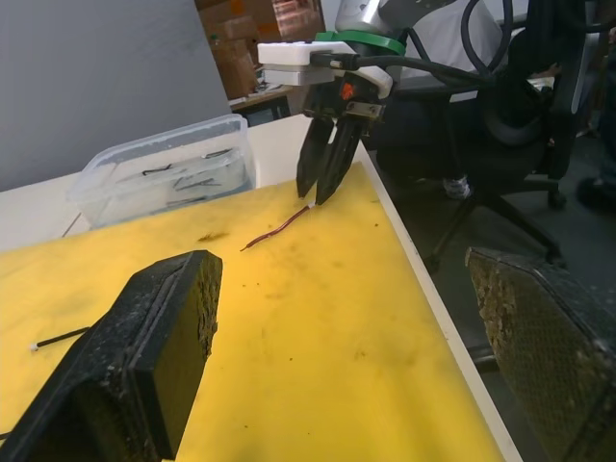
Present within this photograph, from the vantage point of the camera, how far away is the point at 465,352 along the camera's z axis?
0.206m

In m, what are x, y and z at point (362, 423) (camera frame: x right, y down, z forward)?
(0.027, 0.097, 0.186)

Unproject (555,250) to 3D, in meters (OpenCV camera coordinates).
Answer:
(0.765, 0.069, 1.164)

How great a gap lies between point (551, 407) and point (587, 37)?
1078 mm

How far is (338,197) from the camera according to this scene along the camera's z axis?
0.359 m

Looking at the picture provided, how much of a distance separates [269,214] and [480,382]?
0.765 ft

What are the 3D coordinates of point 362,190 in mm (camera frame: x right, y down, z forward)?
(51, -36, 361)

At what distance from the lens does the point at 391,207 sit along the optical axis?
329 millimetres

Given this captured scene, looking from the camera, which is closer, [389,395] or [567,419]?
[567,419]

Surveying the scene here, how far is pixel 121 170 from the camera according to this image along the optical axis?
0.538 metres

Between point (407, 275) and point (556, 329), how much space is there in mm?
198

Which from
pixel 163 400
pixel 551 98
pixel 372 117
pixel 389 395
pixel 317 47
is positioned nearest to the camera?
pixel 163 400

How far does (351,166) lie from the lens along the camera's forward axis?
1.314ft

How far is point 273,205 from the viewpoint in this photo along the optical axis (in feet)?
1.235

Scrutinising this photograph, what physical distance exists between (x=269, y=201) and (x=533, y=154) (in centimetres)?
92.4

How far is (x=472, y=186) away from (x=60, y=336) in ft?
3.542

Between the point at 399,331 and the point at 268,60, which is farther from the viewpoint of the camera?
the point at 268,60

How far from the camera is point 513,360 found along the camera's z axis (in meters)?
0.080

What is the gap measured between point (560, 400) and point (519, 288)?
0.021 meters

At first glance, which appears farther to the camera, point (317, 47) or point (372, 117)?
point (372, 117)

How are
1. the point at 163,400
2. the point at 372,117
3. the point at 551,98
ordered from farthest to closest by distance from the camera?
1. the point at 551,98
2. the point at 372,117
3. the point at 163,400

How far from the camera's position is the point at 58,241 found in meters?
0.422

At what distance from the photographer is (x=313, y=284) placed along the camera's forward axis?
0.275 metres
